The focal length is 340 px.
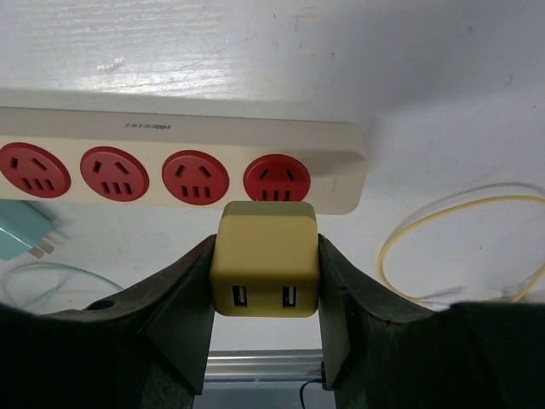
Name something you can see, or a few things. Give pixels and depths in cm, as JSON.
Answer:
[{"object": "yellow cube-shaped USB plug", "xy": [265, 263], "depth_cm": 12.1}]

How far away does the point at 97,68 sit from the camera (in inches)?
6.81

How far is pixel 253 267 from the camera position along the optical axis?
0.120 m

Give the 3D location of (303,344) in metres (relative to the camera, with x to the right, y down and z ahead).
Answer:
(0.027, 0.157, 0.369)

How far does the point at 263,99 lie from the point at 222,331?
26.3cm

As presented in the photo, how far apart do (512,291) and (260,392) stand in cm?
34.0

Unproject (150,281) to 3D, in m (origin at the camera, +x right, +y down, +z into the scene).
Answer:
(-0.036, 0.022, 0.093)

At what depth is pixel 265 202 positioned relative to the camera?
145 millimetres

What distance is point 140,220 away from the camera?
24.7cm

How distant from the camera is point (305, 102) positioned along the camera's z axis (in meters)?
0.182

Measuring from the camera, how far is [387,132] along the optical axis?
0.632ft

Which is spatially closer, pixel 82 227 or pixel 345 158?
pixel 345 158

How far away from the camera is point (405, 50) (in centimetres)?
16.3

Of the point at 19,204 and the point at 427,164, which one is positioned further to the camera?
the point at 19,204

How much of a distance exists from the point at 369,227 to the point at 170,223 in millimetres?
146

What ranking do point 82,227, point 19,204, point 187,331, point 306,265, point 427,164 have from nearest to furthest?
point 187,331, point 306,265, point 427,164, point 19,204, point 82,227

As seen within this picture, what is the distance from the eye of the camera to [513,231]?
24.2 cm

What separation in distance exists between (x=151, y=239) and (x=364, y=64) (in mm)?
196
